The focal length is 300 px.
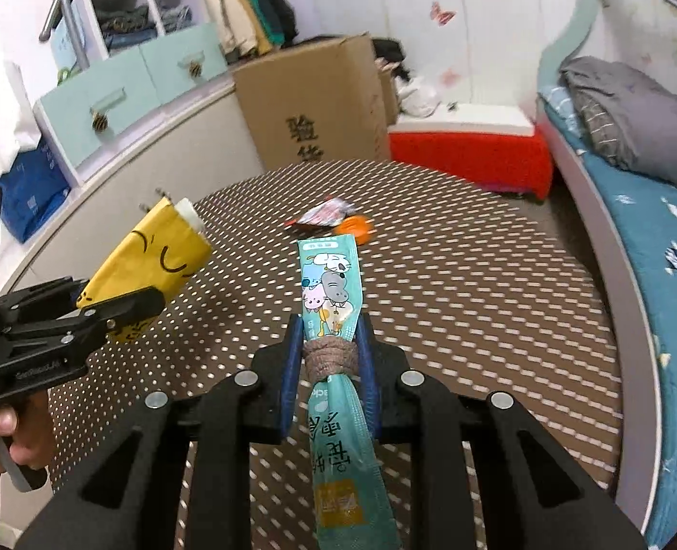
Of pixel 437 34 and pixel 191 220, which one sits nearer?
pixel 191 220

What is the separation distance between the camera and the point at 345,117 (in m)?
0.869

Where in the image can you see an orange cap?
[355,227]

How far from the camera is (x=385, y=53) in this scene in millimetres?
1035

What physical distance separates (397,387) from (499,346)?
0.135m

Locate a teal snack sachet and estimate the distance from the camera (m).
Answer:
(331, 284), 0.128 m

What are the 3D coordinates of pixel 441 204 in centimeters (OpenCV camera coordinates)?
(10.4, -6.9, 27.9)

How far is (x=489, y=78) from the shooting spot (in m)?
1.098

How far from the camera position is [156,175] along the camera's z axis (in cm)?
68.6

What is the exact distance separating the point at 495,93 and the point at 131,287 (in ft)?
5.413

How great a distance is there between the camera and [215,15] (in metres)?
0.716

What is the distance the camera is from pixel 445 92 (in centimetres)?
124.5

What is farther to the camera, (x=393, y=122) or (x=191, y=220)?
(x=393, y=122)

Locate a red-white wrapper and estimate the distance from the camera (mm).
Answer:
(321, 214), 289 mm

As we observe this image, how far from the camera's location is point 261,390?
77mm

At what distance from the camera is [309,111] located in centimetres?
87.4

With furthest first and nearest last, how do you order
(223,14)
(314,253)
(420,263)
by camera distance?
(223,14) > (420,263) > (314,253)

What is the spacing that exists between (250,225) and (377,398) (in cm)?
29.0

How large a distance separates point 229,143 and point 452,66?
1134mm

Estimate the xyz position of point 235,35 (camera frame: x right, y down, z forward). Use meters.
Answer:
(-0.400, -0.921, 0.818)
